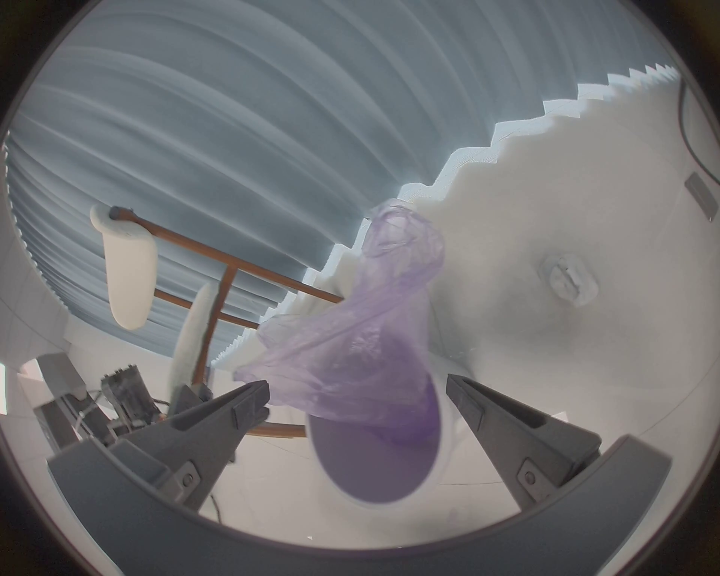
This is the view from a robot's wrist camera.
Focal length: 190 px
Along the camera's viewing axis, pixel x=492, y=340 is 33 centimetres out.
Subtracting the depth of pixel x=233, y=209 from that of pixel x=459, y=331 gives -22 centimetres.
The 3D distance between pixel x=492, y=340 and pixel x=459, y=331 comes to 7 centimetres.
